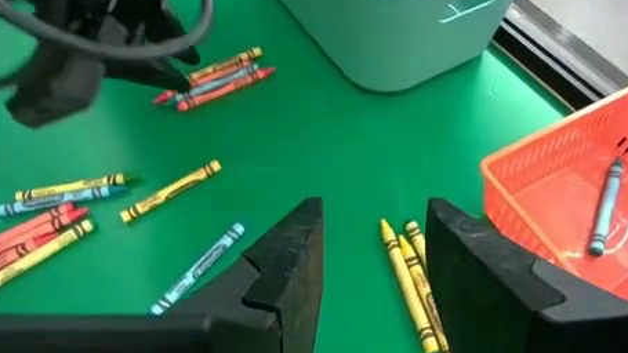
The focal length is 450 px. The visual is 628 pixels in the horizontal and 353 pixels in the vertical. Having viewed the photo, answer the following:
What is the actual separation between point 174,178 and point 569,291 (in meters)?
0.324

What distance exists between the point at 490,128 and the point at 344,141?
0.404ft

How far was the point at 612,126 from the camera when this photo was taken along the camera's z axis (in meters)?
0.325

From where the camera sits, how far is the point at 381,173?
349 mm

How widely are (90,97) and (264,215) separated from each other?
5.53 inches

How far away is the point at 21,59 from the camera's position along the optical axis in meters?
0.437

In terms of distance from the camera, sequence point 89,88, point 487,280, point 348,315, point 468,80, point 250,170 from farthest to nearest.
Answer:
point 468,80 > point 250,170 > point 348,315 > point 89,88 > point 487,280

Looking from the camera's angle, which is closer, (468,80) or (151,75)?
(151,75)

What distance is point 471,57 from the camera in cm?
39.6

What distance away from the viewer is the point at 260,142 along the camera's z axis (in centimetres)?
36.9

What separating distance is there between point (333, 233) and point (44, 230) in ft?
0.665

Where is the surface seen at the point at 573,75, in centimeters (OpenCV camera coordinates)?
(22.9, -8.9, 37.7)

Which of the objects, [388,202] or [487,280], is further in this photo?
[388,202]

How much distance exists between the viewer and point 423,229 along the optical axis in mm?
320

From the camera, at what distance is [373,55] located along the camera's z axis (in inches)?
13.50

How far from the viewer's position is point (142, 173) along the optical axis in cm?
35.8

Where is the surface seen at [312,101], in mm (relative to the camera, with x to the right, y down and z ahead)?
(-1, -66, 392)

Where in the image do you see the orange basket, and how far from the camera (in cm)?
(620, 200), 32.0 cm
